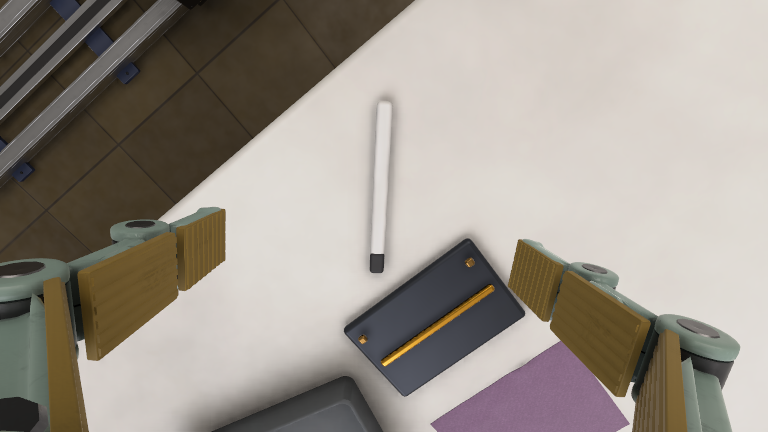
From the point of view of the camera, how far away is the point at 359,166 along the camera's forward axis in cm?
28.0

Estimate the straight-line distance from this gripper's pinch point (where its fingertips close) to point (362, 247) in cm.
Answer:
9.9

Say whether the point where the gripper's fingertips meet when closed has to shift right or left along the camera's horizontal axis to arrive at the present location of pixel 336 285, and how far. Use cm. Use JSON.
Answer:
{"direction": "left", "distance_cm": 3.8}

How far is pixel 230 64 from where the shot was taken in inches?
35.98

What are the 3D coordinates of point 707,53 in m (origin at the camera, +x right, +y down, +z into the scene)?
(0.269, -0.135, 0.269)

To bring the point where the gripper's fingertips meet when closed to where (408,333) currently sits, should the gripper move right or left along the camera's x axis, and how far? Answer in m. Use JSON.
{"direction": "right", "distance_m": 0.030}

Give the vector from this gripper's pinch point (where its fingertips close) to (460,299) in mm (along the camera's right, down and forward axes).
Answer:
(78, 58, 103)

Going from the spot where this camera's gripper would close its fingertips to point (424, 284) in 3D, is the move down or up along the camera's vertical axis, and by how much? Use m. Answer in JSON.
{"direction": "down", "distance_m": 0.043}

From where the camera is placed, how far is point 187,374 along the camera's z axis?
0.321m

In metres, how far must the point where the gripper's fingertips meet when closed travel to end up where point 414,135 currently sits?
0.122

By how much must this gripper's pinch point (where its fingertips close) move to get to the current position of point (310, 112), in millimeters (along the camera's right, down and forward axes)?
(-55, -106, 69)

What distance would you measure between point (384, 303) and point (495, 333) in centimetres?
11.2

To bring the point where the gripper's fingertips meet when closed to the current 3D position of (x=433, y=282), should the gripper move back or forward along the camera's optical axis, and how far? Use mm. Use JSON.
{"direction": "forward", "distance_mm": 98}

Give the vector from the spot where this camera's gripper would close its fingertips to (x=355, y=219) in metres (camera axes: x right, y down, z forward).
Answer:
(-0.019, -0.017, 0.092)

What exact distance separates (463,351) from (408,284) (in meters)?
0.090

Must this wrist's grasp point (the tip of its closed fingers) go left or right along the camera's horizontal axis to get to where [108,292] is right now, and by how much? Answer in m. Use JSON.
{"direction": "left", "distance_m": 0.085}

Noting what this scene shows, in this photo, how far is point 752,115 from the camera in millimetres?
282

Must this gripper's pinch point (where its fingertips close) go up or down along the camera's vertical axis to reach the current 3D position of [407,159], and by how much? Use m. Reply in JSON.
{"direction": "up", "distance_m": 0.069}

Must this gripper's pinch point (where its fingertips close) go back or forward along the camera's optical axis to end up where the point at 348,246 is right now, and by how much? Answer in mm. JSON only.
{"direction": "forward", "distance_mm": 97}

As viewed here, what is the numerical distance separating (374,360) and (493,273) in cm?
14.2
